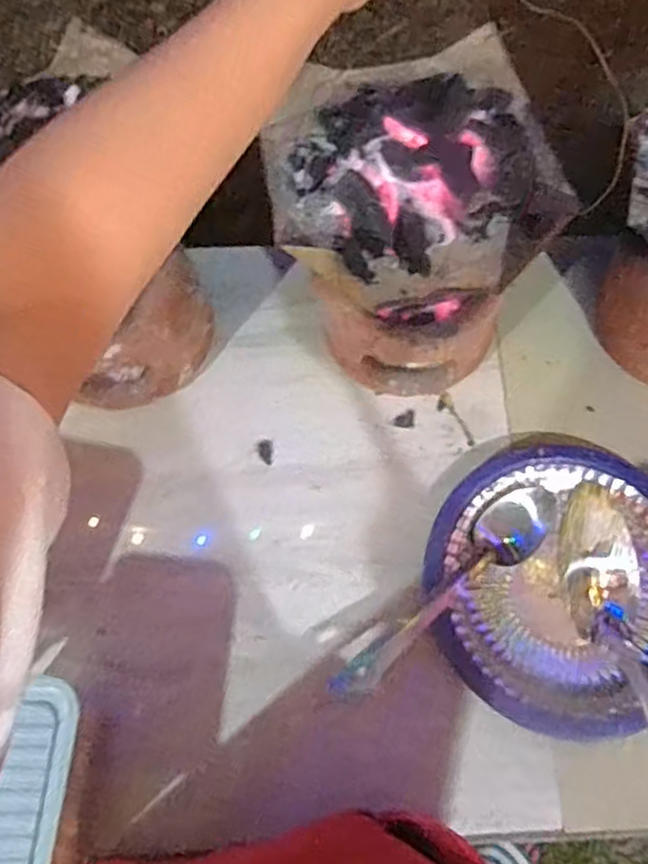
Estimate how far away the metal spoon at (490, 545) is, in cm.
63.1
